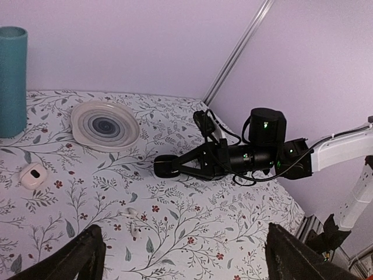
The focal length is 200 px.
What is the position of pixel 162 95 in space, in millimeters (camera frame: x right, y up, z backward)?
(-92, 172, -805)

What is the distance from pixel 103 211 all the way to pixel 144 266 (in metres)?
0.121

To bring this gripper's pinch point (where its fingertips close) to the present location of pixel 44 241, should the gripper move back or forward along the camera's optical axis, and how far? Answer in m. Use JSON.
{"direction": "forward", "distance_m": 0.132}

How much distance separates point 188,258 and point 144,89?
0.590 meters

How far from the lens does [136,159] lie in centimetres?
46.6

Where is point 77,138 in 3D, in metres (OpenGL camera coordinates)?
(-0.238, -0.003, -0.397)

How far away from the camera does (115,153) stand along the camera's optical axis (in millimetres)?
445

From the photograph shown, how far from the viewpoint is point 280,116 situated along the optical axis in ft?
1.110

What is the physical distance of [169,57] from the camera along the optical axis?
0.679 m

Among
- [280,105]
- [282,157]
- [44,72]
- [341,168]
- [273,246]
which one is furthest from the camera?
[280,105]

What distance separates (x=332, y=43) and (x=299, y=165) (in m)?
0.582

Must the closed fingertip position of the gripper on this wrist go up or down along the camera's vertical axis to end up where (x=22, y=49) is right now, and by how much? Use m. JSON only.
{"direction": "up", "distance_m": 0.201}

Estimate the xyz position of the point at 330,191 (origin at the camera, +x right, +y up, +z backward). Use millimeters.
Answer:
(569, -210, -616)

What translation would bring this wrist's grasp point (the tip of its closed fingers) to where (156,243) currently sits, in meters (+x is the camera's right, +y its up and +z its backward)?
(-0.052, -0.142, -0.232)

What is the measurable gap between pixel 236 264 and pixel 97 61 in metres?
0.647

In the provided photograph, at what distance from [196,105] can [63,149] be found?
24.80 inches

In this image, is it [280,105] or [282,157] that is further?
[280,105]

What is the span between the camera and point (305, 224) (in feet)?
1.982

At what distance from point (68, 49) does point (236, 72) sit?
2.343 feet

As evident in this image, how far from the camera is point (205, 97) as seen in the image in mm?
980

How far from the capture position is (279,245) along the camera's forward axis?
7.7cm

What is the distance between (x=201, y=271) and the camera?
1.032ft

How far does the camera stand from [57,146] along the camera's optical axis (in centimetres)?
37.1

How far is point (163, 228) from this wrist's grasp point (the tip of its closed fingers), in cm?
29.4

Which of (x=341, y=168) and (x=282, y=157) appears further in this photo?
(x=341, y=168)

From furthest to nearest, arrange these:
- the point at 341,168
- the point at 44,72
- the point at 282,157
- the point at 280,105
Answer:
the point at 280,105 > the point at 341,168 > the point at 44,72 > the point at 282,157

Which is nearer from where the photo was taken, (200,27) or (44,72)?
(44,72)
